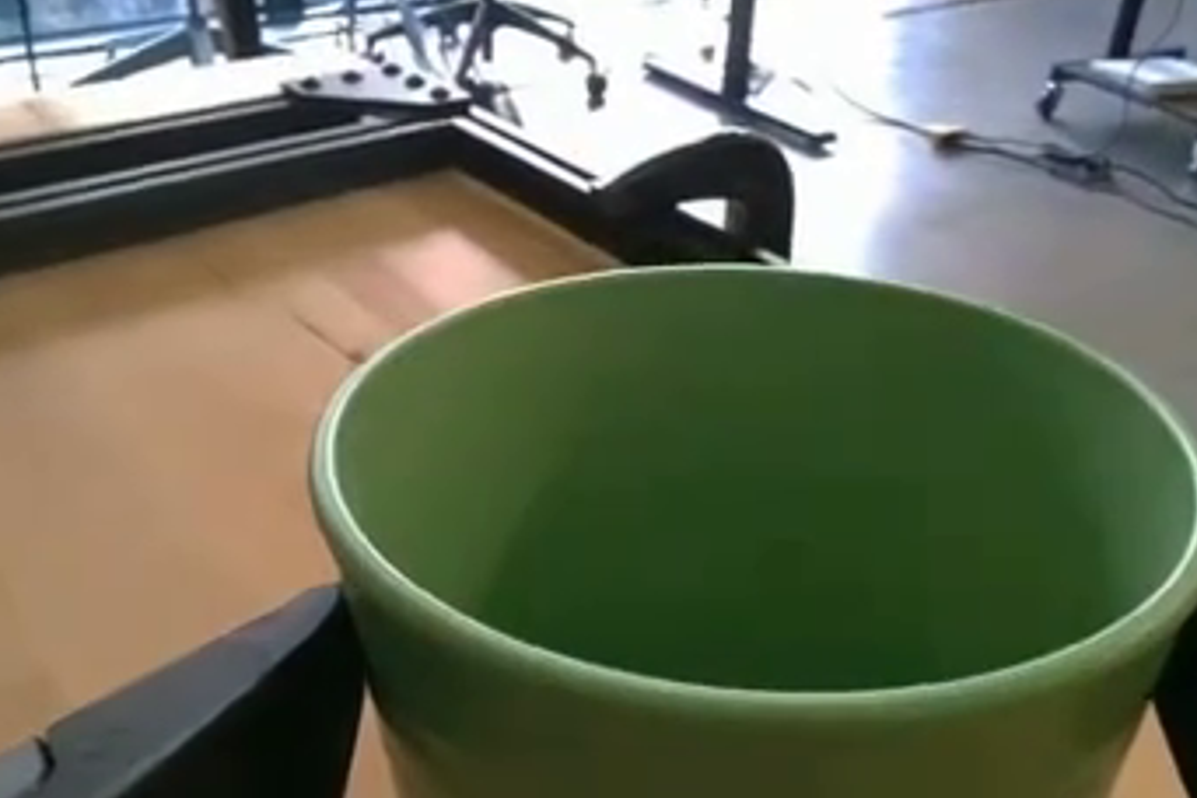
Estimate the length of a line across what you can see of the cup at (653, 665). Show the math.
Physical span ≈ 6.2 cm
Opposite edges: (365, 665), (1160, 665)
Apparent span = 1160 − 365 = 795 px
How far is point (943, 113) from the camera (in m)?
3.17
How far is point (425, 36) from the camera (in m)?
2.93
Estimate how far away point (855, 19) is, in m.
3.89
